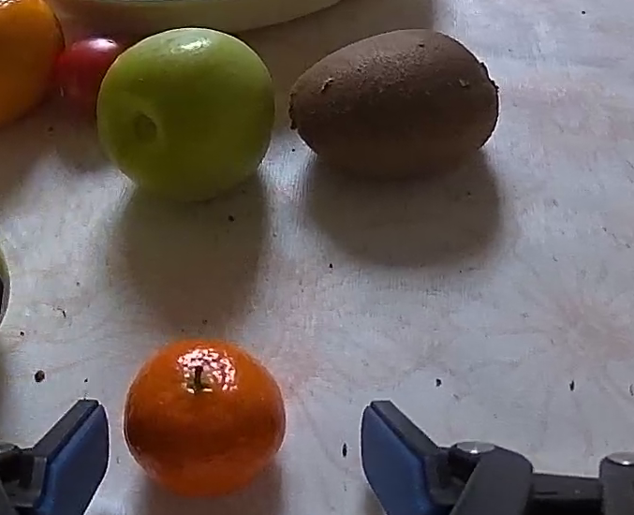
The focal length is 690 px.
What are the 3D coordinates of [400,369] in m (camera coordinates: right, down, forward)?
(0.022, 0.029, 0.183)

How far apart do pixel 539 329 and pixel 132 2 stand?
0.174 meters

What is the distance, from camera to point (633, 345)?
0.185 metres

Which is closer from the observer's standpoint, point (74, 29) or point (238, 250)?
point (238, 250)

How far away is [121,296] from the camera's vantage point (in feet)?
0.647

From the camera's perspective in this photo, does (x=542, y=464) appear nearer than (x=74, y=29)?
Yes

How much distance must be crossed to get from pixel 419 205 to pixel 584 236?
0.054m

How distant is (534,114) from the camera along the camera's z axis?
24.2cm

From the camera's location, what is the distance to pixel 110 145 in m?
0.202

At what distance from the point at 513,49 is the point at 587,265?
0.346 feet

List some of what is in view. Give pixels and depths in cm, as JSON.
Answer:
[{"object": "dimpled mandarin", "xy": [203, 417], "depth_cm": 12.6}]

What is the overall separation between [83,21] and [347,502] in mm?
204

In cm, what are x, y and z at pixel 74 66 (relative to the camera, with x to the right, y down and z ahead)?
(-8.4, -6.7, 22.8)

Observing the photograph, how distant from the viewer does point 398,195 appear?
0.219 meters

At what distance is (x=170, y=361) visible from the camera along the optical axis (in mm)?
133

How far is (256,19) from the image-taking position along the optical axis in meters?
0.251

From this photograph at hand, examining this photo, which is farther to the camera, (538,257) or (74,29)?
(74,29)

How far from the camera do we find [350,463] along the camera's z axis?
167mm
